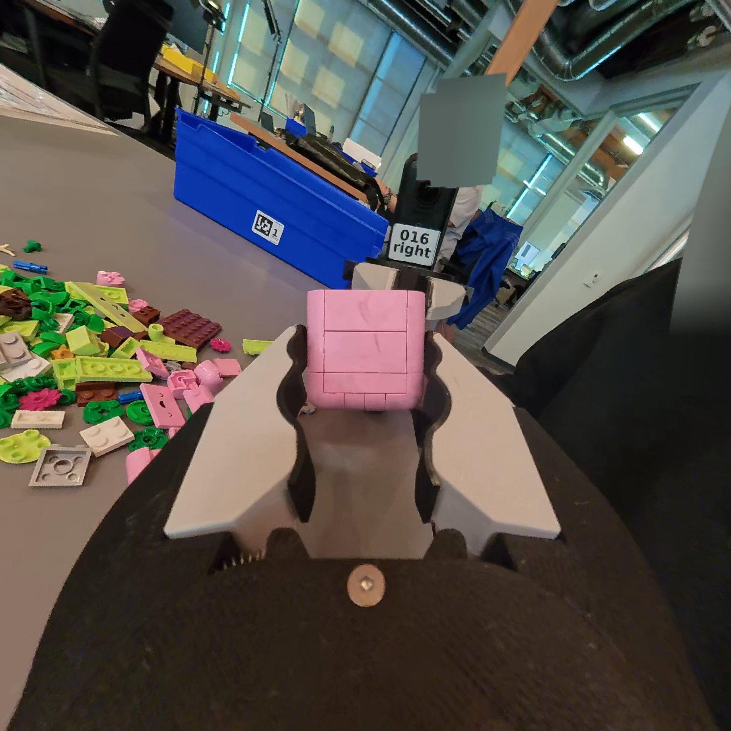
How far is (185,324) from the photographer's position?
240 millimetres

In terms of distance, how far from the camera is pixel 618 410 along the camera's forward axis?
233mm

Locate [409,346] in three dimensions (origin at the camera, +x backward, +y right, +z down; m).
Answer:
(-0.123, 0.017, -0.007)

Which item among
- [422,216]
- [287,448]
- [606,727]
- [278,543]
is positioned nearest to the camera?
[606,727]

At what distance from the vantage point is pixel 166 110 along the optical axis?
317.0cm

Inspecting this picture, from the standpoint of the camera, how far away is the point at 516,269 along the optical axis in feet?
14.965

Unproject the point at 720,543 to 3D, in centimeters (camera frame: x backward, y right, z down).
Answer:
(-16.3, 18.5, 9.3)

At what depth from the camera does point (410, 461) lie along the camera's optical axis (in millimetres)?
259

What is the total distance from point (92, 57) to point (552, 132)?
5.055 meters

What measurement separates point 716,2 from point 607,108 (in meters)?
1.507

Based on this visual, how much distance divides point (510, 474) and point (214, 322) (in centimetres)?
25.8

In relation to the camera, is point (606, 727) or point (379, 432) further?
point (379, 432)

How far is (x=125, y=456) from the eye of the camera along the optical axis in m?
0.158

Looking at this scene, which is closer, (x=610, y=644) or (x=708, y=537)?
(x=610, y=644)

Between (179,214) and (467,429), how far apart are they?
47.1cm

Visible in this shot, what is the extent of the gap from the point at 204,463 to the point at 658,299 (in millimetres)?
335

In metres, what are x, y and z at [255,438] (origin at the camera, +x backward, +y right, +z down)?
(-0.082, -0.028, 0.019)

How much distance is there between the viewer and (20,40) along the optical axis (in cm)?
186.1

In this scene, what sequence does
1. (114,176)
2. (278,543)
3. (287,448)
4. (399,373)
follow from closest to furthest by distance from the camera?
1. (278,543)
2. (287,448)
3. (399,373)
4. (114,176)

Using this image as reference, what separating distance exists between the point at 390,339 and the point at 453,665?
95 millimetres

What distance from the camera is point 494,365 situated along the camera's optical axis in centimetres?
312.5

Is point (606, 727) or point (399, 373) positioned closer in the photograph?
point (606, 727)

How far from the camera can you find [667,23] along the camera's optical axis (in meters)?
2.468
